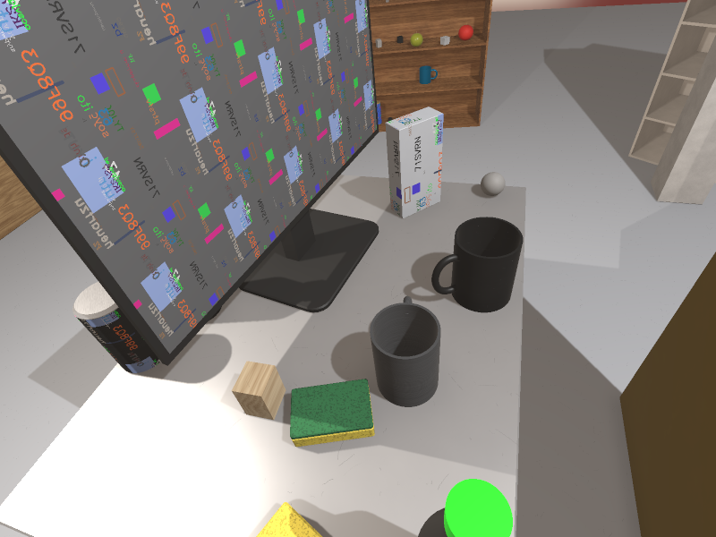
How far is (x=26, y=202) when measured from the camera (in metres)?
2.121

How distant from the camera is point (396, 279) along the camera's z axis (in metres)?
0.624

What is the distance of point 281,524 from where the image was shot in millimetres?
375

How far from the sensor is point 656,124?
1973mm

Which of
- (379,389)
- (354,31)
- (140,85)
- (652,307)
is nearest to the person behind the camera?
(140,85)

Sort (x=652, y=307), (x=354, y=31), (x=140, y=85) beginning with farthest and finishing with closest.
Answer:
(x=652, y=307), (x=354, y=31), (x=140, y=85)

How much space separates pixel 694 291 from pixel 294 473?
0.843m

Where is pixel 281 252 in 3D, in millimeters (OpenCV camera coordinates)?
(-129, -26, 685)

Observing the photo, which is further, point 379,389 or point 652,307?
point 652,307

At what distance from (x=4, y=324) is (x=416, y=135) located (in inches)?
71.06

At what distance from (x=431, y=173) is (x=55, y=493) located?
2.193 feet

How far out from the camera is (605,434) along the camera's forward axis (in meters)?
1.051

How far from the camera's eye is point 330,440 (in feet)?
1.471

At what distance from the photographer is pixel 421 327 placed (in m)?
0.474

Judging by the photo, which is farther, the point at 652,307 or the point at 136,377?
the point at 652,307

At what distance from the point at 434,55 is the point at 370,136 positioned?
1.821 m

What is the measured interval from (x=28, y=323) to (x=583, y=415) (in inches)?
76.89

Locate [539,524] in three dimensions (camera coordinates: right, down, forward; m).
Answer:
(0.412, 0.582, 0.925)

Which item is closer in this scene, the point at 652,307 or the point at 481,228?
the point at 481,228

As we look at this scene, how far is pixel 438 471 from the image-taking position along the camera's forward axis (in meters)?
0.419

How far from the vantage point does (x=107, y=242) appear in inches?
13.86

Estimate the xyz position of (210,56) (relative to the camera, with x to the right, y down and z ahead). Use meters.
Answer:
(-0.146, -0.210, 0.403)

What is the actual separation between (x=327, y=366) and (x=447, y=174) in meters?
1.686
